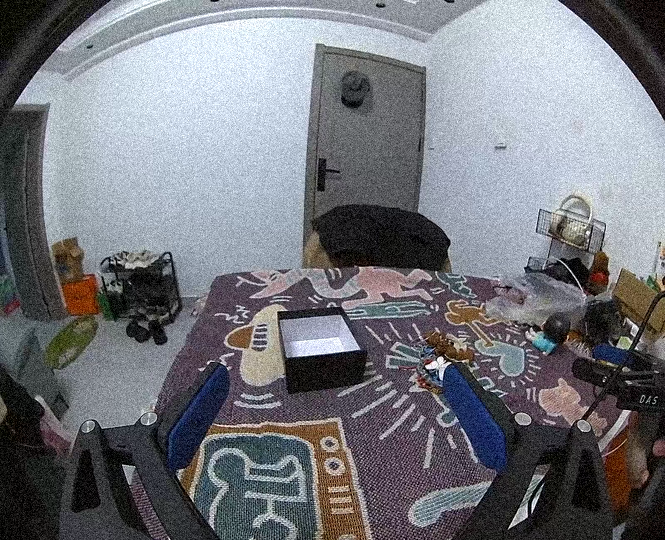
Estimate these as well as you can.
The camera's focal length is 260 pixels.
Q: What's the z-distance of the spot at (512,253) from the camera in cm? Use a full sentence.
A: From the lens, the spot at (512,253) is about 100.4 cm away.
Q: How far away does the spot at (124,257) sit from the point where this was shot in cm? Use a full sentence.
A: Measured from the camera, the spot at (124,257) is 137.8 cm away.
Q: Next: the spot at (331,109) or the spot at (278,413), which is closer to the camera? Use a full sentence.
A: Looking at the spot at (331,109) and the spot at (278,413), what sits nearer the lens is the spot at (278,413).
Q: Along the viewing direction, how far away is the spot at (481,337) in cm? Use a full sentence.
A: The spot at (481,337) appears at a camera distance of 43.9 cm.
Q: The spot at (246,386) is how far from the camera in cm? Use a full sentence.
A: The camera's distance to the spot at (246,386) comes out to 30.8 cm.
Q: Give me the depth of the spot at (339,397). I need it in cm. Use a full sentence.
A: The range from the camera to the spot at (339,397) is 30.8 cm.
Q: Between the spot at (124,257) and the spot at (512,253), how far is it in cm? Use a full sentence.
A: The vector from the spot at (512,253) to the spot at (124,257) has a length of 240.0 cm.
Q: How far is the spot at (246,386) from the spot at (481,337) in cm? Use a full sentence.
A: The spot at (246,386) and the spot at (481,337) sit about 42.9 cm from each other.
